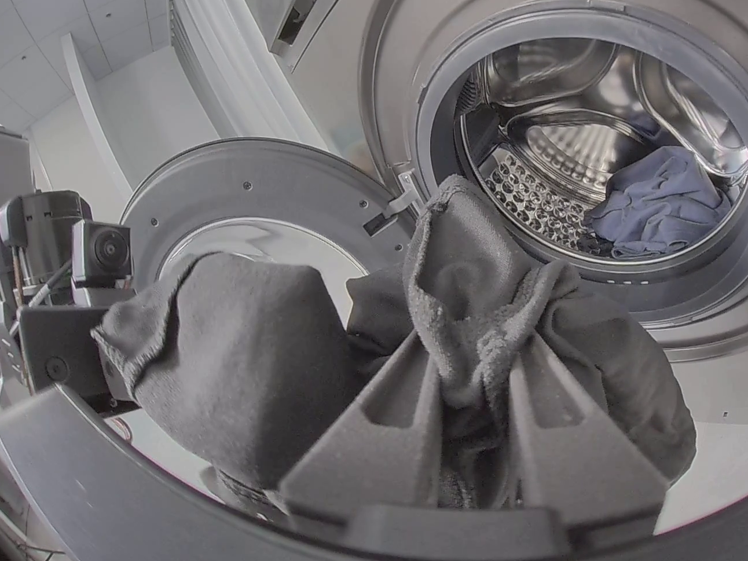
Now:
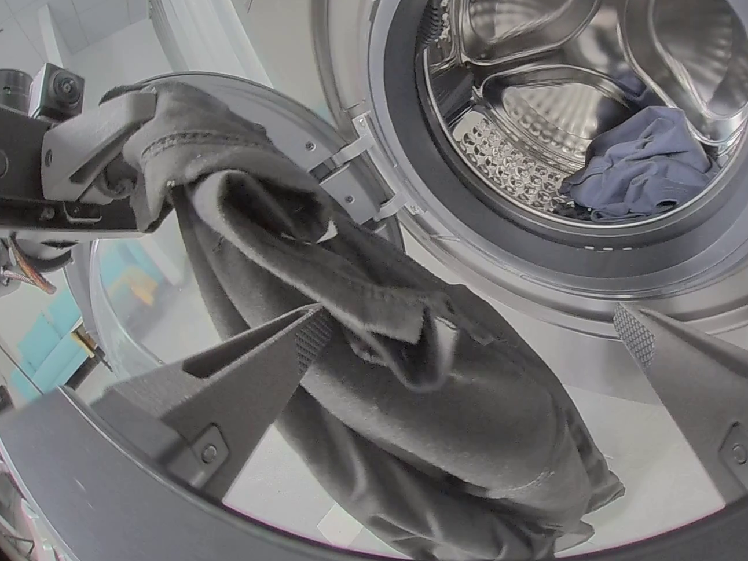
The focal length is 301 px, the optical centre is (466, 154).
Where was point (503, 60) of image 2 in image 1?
[527, 102]
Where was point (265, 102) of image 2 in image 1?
[321, 166]
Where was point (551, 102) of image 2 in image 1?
[571, 137]
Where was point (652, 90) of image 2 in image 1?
[666, 129]
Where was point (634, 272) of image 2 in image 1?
[650, 306]
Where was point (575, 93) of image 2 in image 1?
[593, 131]
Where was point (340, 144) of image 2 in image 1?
[387, 198]
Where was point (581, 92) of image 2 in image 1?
[599, 130]
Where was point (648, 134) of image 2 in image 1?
[663, 172]
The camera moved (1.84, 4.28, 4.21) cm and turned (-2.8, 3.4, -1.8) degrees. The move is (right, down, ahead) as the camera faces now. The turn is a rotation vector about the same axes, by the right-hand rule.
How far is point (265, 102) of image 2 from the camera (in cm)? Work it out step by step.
Same point in image 1: (321, 166)
Lens distortion: too large to triangulate
Estimated depth ≈ 25.3 cm
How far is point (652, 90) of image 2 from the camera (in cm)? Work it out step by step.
Same point in image 1: (666, 129)
Lens distortion: too large to triangulate
Estimated depth ≈ 38.1 cm
